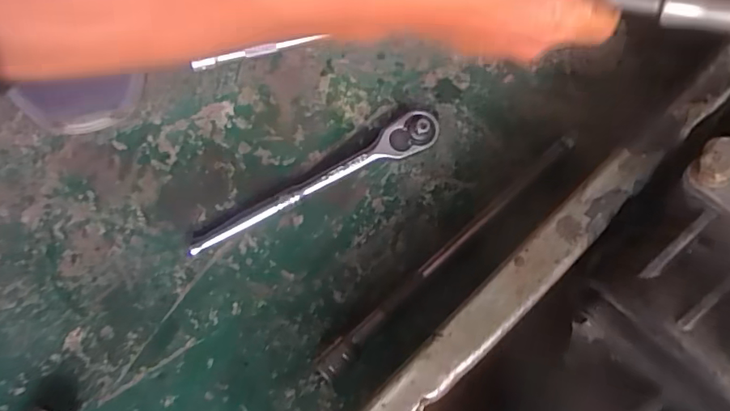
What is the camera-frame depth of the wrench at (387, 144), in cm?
38.1
